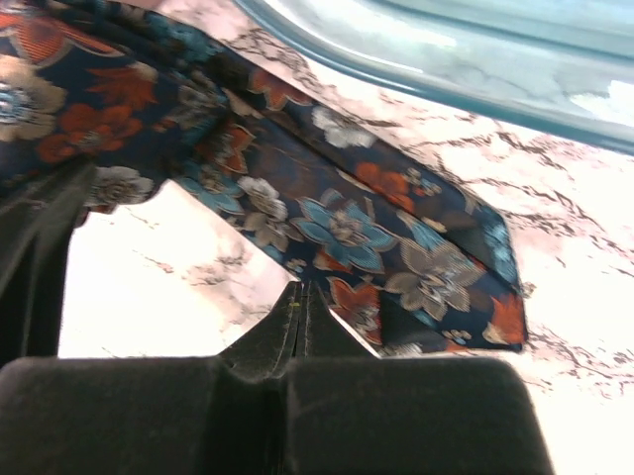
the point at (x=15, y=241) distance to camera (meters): 0.095
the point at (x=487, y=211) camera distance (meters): 0.144
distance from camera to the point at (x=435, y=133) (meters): 0.144
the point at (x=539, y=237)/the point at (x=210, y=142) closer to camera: point at (x=539, y=237)
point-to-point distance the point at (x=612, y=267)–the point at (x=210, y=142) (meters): 0.163
